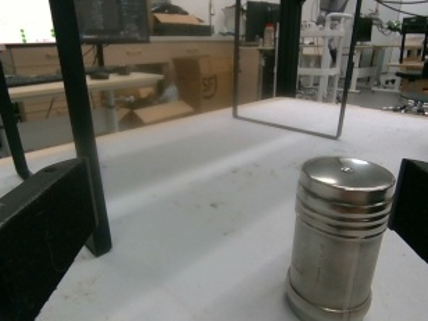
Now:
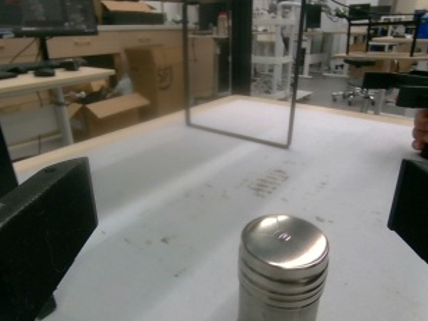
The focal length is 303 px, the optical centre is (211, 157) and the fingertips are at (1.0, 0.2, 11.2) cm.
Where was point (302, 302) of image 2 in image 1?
[365, 231]
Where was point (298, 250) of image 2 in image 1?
[362, 179]
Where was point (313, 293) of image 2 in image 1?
[377, 223]
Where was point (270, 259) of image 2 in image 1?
[333, 183]
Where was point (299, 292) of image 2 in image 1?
[363, 219]
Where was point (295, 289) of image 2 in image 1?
[358, 215]
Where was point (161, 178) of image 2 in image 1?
[209, 157]
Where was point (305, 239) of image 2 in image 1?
[369, 172]
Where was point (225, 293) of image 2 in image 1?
[274, 252]
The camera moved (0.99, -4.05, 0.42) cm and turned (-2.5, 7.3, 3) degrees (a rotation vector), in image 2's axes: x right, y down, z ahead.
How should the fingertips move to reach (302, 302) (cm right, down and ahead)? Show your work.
In image 1: (365, 231)
Lens distortion: small
Without the rotation = (365, 231) rotated by (2.5, -7.3, -3) degrees = (321, 207)
Shift in y = 207 − 302 = -95 px
Pixels from centre = 207 − 157 = 50 px
Depth = (focal length × move down − pixels from centre × move ahead) / shift = (303 × (-4.05) − 50 × 0.42) / (-95) = (-1227.15 − 21) / (-95) = -1248.15 / (-95) = 13.1 cm
Right of the camera = (x − centre x) × depth / focal length = (302 − 211) × 13.1 / 303 = 3.9 cm
Down from the camera = (y − centre y) × depth / focal length = (302 − 157) × 13.1 / 303 = 6.3 cm
From the fingertips = (right, down, depth) − fingertips = (3.9, 6.3, 13.1) − (1.0, 0.2, 11.2) = (2.9, 6.1, 1.9) cm
Between the fingers? no
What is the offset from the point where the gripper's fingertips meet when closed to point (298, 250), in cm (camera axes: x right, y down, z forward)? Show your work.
In image 1: (362, 179)
Lens distortion: small
Without the rotation = (362, 179) rotated by (2.5, -7.3, -3) degrees = (317, 158)
Shift in y = 158 − 250 = -92 px
Pixels from centre = 158 − 157 = 1 px
Depth = (focal length × move down − pixels from centre × move ahead) / shift = (303 × (-4.05) − 1 × 0.42) / (-92) = (-1227.15 − 0.42) / (-92) = -1227.57 / (-92) = 13.3 cm
Right of the camera = (x − centre x) × depth / focal length = (298 − 211) × 13.3 / 303 = 3.8 cm
Down from the camera = (y − centre y) × depth / focal length = (250 − 157) × 13.3 / 303 = 4.1 cm
From the fingertips = (right, down, depth) − fingertips = (3.8, 4.1, 13.3) − (1.0, 0.2, 11.2) = (2.8, 3.9, 2.1) cm
Between the fingers? no
